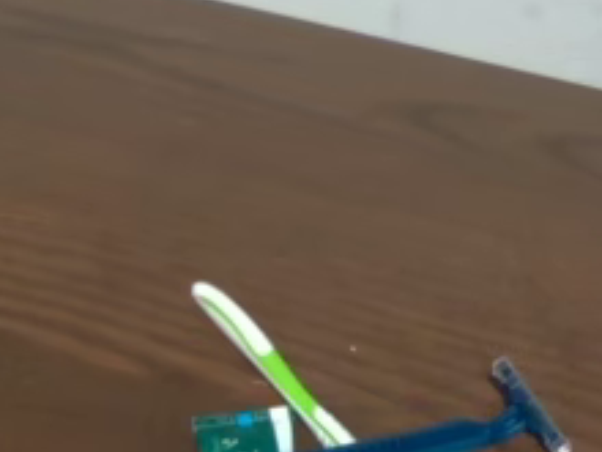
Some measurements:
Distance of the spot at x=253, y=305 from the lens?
approximately 37.4 cm

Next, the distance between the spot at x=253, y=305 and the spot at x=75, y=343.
approximately 7.1 cm

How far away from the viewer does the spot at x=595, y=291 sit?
approximately 40.8 cm

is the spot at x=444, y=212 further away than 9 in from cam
yes

